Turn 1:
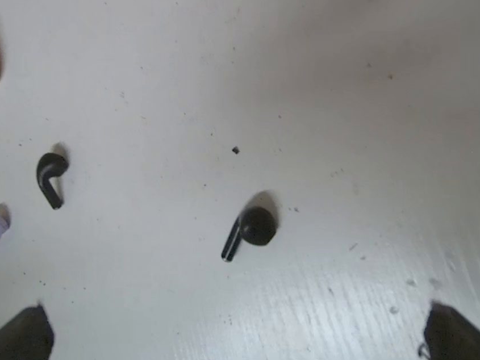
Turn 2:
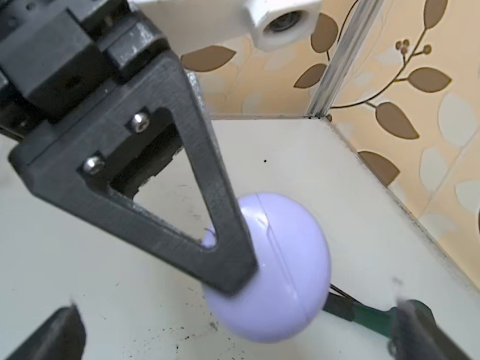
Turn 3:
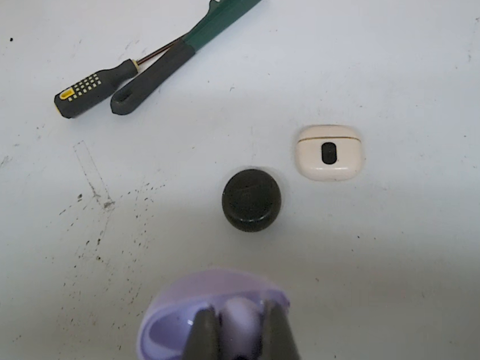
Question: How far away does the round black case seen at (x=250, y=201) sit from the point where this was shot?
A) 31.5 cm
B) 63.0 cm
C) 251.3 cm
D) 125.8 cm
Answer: A)

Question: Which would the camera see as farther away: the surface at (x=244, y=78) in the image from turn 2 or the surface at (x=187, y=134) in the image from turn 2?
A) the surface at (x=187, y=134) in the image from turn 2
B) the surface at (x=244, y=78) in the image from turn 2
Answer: B)

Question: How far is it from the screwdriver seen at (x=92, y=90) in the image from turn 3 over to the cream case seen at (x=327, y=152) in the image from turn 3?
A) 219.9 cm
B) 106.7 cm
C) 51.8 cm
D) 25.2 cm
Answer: D)

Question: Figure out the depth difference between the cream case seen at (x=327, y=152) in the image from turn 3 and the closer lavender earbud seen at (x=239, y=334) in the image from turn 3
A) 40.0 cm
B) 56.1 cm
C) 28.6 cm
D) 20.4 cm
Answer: D)

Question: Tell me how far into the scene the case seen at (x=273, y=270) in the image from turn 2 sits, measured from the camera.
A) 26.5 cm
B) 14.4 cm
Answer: B)

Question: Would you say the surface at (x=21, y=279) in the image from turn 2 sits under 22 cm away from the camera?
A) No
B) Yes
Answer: A)

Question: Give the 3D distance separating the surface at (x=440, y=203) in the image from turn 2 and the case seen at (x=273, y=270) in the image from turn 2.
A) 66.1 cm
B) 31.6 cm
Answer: A)

